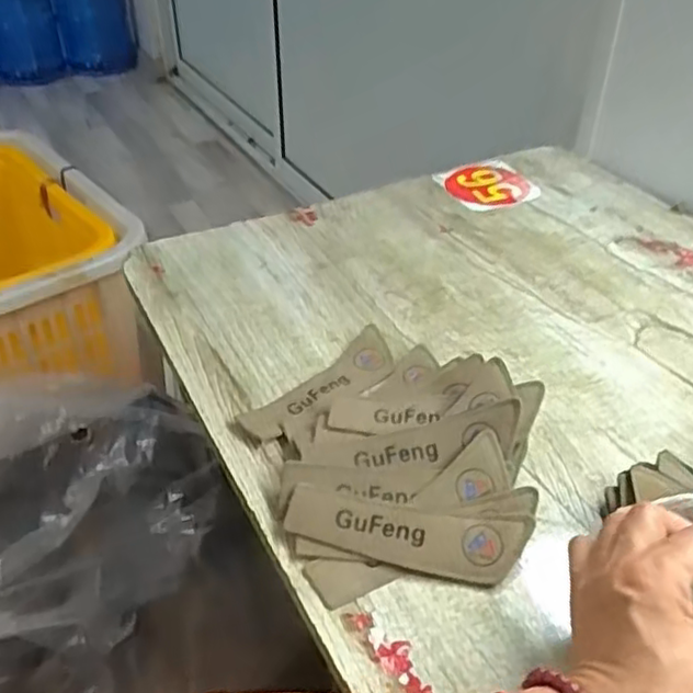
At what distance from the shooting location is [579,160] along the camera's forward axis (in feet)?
3.138

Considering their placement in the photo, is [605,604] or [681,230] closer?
[605,604]

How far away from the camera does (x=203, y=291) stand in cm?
72.6

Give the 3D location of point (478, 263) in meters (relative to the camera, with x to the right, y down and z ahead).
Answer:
(0.138, -0.086, 0.762)

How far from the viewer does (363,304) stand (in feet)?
2.300

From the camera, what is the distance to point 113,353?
49.98 inches

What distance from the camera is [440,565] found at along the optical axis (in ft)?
1.501

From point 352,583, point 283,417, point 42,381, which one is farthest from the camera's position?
point 42,381

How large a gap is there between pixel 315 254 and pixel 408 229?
120mm

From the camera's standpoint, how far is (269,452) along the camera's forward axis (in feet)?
1.780

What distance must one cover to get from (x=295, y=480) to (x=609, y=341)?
0.328 meters

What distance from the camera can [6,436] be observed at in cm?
87.0

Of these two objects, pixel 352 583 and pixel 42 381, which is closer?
pixel 352 583

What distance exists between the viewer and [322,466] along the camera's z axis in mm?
509

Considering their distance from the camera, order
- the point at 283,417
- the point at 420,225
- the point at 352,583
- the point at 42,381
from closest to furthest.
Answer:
the point at 352,583 < the point at 283,417 < the point at 420,225 < the point at 42,381

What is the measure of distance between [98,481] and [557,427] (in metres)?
0.552

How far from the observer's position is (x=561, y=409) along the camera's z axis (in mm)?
586

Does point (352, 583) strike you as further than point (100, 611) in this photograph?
No

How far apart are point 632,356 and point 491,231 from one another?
0.246 m

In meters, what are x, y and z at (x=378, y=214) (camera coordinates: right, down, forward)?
(0.038, -0.153, 0.847)

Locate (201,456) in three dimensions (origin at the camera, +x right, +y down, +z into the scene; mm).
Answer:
(-180, 136, 904)

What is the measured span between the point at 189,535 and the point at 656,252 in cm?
60.0

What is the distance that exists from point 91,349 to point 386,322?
0.732 metres
